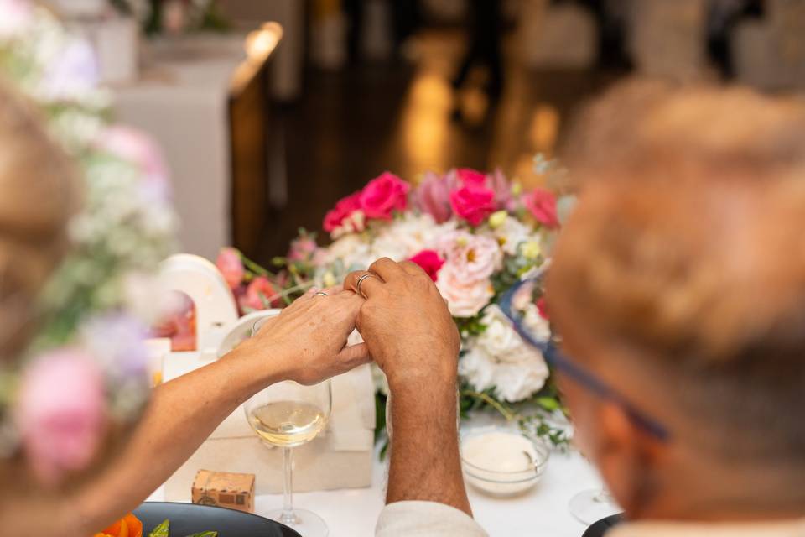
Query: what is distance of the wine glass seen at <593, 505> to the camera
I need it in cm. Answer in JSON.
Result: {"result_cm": 167.2}
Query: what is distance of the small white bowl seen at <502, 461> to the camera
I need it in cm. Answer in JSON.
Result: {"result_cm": 170.7}
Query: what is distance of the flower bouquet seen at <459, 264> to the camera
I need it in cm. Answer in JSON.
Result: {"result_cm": 178.2}
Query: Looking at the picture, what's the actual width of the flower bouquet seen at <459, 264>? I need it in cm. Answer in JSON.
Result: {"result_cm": 38.8}
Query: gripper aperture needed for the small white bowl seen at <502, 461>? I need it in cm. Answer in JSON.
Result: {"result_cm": 9.3}
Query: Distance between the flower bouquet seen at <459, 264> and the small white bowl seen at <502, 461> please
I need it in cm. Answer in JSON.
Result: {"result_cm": 23.2}
